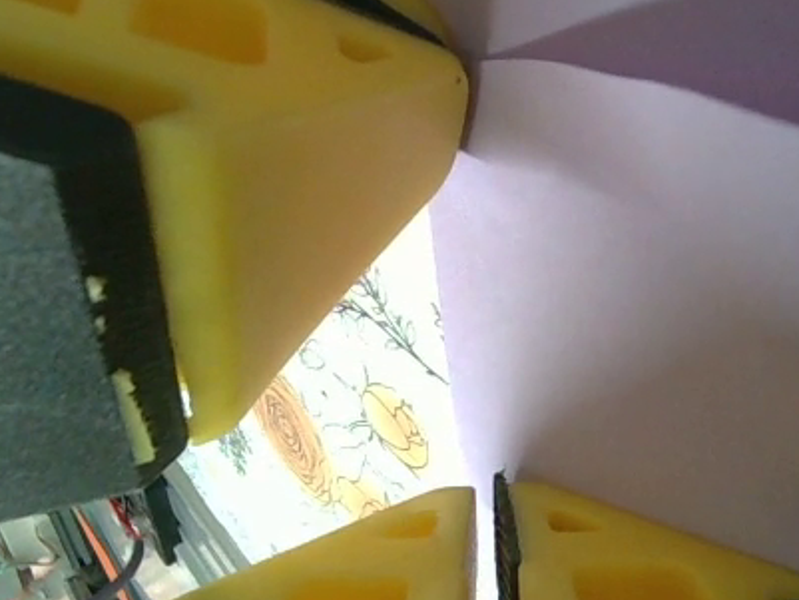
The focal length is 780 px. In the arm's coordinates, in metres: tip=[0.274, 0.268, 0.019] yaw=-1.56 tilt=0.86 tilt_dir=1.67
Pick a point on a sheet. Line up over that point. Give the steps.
Sheet: pixel (796, 244)
Spot straight below the gripper: (538, 485)
Offset right in the picture ≈ 0.025 m
Offset up in the picture ≈ 0.046 m
Picture right, in the arm's axes = (cos(yaw), sin(yaw)) = (cos(-1.56), sin(-1.56)) = (0.011, -1.000)
Picture up, in the arm's axes = (-sin(yaw), cos(yaw)) = (1.000, 0.011)
Move = offset right × picture right + offset up × picture up = 0.025 × (0.011, -1.000) + 0.046 × (1.000, 0.011) = (0.046, -0.024) m
New position = tip + move = (0.274, 0.268) + (0.046, -0.024) = (0.320, 0.244) m
Length of the move = √(0.046² + (-0.024)²) = 0.052 m
Lined up already (within 0.02 m)? 0.052 ≥ 0.02, so no
